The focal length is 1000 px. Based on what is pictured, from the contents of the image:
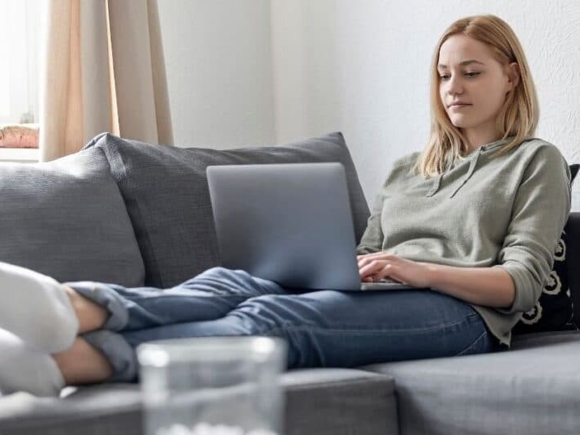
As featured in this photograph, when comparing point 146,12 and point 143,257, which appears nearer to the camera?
point 143,257

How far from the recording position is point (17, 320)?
3.90ft

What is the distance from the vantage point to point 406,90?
9.26ft

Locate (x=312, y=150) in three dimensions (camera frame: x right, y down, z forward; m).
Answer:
(0.05, -0.16, 2.33)

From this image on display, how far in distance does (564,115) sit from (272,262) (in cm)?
105

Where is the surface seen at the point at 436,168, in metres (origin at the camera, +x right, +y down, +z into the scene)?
(0.32, -0.11, 2.17)

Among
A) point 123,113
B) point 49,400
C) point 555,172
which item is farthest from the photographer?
point 123,113

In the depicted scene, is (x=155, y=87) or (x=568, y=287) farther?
(x=155, y=87)

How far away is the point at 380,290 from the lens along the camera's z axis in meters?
1.73

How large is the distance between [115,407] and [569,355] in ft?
2.43

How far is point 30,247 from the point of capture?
1764 mm

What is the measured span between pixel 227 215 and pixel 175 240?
0.33 m

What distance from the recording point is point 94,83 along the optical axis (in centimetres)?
264

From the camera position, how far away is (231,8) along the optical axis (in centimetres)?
324

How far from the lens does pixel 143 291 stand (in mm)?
1429

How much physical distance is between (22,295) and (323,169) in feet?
1.97

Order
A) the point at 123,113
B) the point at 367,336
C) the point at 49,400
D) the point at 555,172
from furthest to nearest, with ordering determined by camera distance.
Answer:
the point at 123,113 > the point at 555,172 > the point at 367,336 > the point at 49,400

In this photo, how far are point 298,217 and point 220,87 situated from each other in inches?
64.9

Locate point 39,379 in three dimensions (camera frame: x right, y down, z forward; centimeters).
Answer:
(-32, 20, 126)

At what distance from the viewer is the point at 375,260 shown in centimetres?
178

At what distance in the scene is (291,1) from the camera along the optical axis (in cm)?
325

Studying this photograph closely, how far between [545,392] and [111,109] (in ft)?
5.52

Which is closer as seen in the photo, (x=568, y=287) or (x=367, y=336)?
(x=367, y=336)
